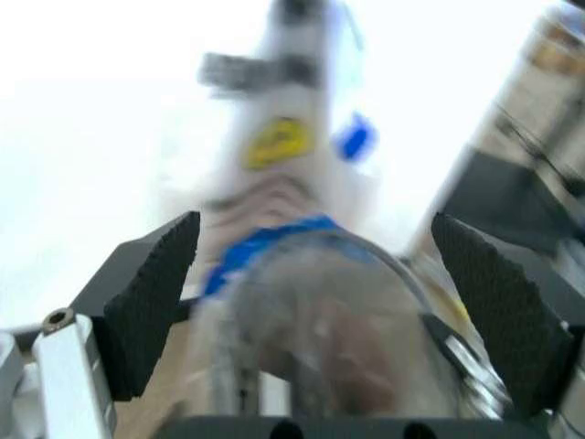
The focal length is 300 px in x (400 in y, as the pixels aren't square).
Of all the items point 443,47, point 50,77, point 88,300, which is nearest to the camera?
point 88,300

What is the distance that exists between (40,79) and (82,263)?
0.236 metres

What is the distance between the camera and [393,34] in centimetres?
43.4

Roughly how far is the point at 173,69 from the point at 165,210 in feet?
0.580

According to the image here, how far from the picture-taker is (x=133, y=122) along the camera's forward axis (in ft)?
1.244

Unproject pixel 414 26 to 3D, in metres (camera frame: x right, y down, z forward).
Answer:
(0.186, -0.220, 0.437)

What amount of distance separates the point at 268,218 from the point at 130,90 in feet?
0.795

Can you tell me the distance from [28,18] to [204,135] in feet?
0.613

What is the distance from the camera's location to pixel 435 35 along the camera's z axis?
1.501 feet

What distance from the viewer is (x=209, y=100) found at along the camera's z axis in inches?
14.36

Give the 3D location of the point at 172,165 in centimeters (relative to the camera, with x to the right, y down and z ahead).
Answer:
(-17.2, -6.3, 43.3)

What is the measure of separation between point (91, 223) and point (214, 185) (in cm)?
20.0

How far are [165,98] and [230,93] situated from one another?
0.087m

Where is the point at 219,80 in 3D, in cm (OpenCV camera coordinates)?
(-8.5, -13.0, 35.7)

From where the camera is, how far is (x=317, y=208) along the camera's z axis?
525 mm

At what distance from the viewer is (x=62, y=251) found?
451 millimetres

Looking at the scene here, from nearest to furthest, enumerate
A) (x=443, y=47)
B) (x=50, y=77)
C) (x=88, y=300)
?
(x=88, y=300) < (x=50, y=77) < (x=443, y=47)

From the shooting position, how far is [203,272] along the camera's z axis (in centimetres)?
47.9

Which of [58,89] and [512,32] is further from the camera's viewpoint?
[512,32]

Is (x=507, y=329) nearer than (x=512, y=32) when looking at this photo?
Yes

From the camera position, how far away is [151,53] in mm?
343

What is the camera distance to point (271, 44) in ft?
1.136
